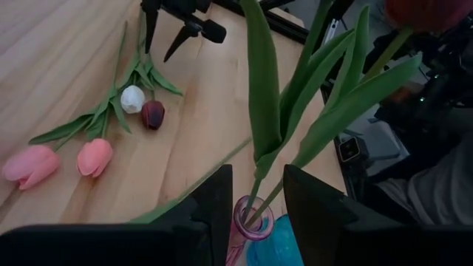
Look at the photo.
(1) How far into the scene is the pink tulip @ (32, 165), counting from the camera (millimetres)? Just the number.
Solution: 254
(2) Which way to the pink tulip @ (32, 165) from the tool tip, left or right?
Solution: left
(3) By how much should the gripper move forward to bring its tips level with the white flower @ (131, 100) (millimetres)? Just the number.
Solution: 247
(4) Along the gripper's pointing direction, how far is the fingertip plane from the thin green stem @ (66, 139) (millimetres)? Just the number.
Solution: 186
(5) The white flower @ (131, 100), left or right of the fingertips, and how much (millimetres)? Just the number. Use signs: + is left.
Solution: 165
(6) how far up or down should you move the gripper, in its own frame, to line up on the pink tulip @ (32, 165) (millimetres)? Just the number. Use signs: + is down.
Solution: 62
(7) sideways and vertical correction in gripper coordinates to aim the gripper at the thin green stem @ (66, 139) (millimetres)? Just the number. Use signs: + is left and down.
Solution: [230, 53]
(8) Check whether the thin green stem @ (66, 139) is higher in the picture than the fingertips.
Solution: yes
